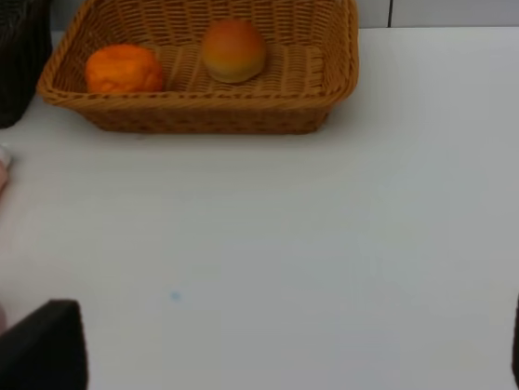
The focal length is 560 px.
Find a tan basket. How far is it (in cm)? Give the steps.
Pixel: (207, 115)
Edges: (46, 63), (358, 59)
Apparent span = √((358 − 46)² + (63 − 59)²) = 312 px
Physical span ≈ 29.1 cm
Distance = focal length × physical span / apparent span = 560 × 29.1 / 312 = 52.2 cm
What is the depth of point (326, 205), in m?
0.480
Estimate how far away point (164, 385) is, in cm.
38.2
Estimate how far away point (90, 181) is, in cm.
51.8
